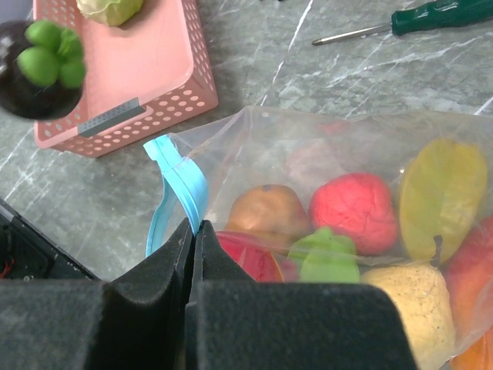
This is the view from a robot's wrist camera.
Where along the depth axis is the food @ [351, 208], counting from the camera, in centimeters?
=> 24.2 cm
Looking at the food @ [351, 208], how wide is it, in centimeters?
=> 5.6 cm
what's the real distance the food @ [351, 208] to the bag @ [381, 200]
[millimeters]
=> 22 mm
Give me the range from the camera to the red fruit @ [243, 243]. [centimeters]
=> 24.7 cm
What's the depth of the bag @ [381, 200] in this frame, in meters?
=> 0.240 m
